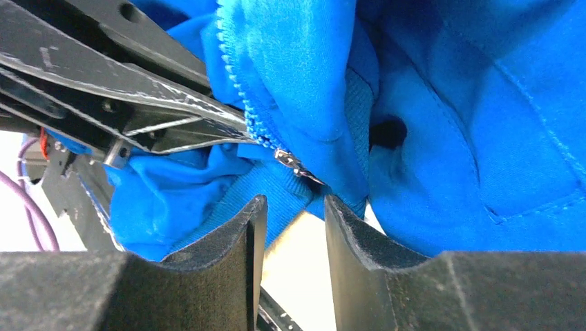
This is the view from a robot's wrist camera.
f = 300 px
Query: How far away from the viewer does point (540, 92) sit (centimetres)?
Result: 12.0 centimetres
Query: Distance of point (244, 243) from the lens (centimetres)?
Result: 9.0 centimetres
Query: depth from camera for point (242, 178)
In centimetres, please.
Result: 18.2 centimetres
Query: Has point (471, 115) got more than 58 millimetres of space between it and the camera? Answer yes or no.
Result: Yes
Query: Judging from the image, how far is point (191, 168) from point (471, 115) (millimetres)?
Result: 147 millimetres
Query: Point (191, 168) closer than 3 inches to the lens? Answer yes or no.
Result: No
